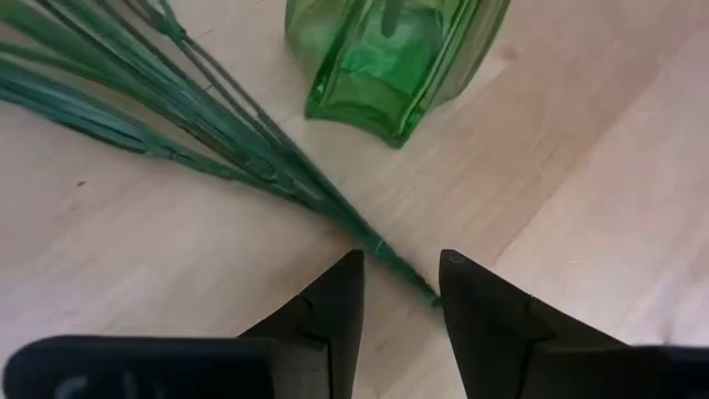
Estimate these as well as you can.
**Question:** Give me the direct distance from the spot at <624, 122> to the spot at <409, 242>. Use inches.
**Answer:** 4.3 inches

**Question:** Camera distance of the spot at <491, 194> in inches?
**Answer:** 5.1 inches

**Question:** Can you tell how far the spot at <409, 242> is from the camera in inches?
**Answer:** 4.7 inches

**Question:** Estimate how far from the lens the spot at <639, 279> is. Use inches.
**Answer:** 5.2 inches

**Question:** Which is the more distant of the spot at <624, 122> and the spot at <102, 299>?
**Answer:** The spot at <624, 122>

